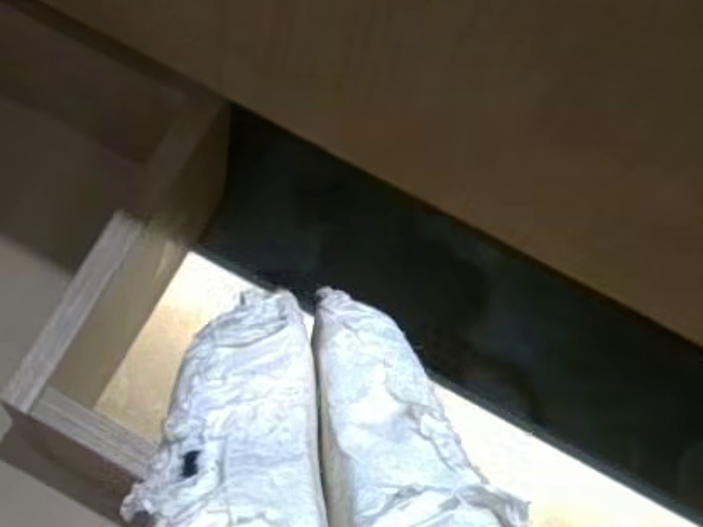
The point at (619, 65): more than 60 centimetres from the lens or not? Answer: No
